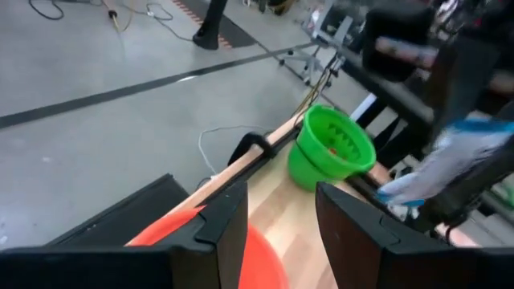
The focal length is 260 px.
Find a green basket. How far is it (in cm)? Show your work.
Location: (318, 161)
Opposite edges: (296, 139), (369, 169)
Span in pixels = √((369 - 296)² + (169 - 139)²) = 79 px
Real span ≈ 14.7 cm
Distance = focal length × real span / span in pixels = 260 × 14.7 / 79 = 48.4 cm
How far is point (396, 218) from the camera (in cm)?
62.0
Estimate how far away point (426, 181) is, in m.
0.135
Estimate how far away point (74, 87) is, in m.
1.530
